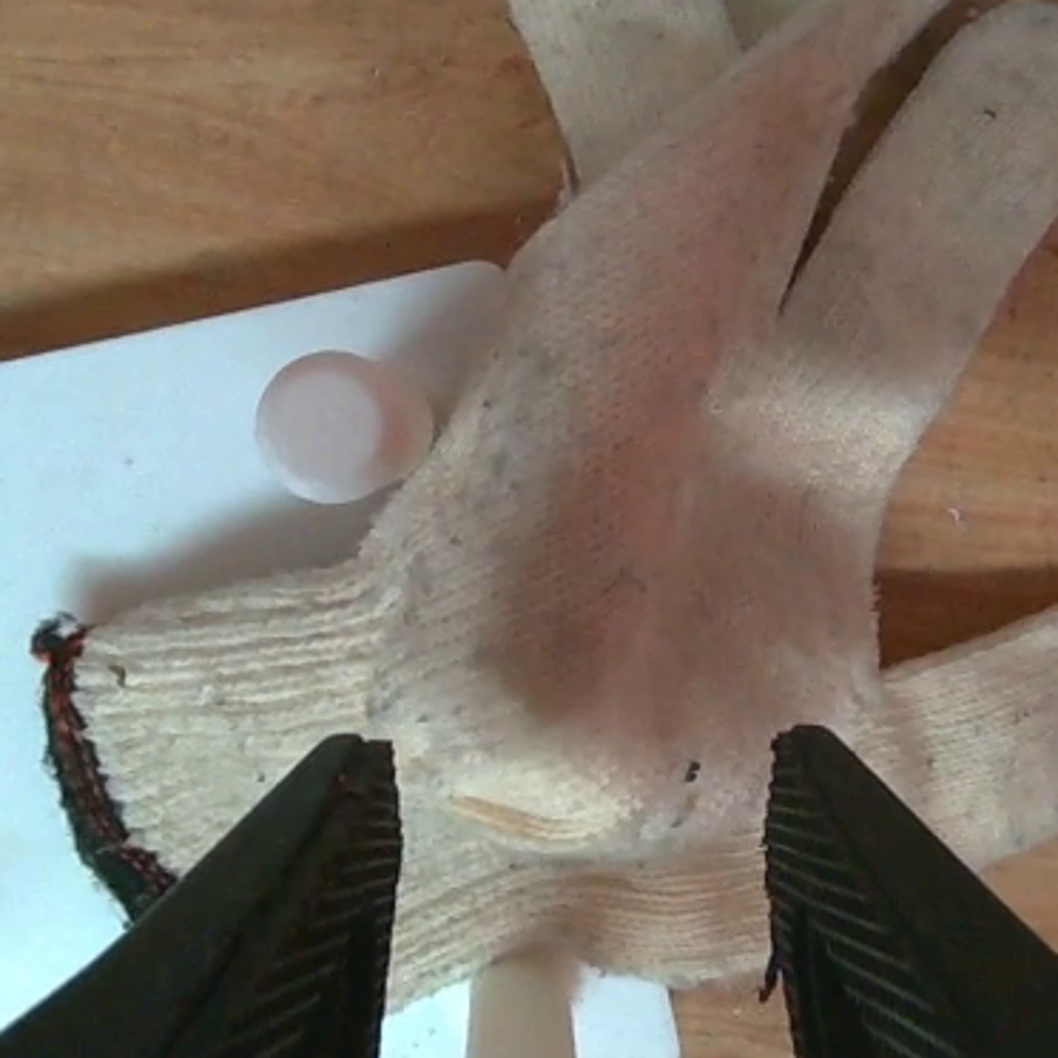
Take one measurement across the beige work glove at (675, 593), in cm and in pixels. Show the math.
Physical size ≈ 16.5 cm
Opposite edges: (437, 988), (1032, 5)
Size in pixels = √((1032 - 437)² + (988 - 5)²) = 1149 px
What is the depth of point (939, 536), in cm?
17.4
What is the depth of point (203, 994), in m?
0.06
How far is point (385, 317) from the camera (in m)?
0.15
